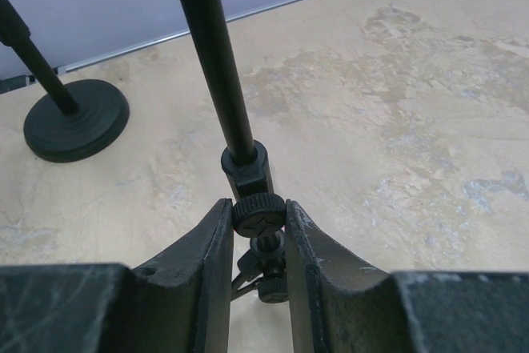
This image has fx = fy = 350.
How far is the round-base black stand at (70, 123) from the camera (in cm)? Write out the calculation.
Actual size ≈ 10.6 cm
Edges: (28, 146), (123, 96)
Apparent size = √((123 − 28)² + (146 − 96)²) = 107 px
Distance from the camera = focal length × actual size / apparent size = 350 × 10.6 / 107 = 34.7 cm
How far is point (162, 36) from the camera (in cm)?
48.1
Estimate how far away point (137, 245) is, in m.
0.294
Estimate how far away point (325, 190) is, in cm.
31.2
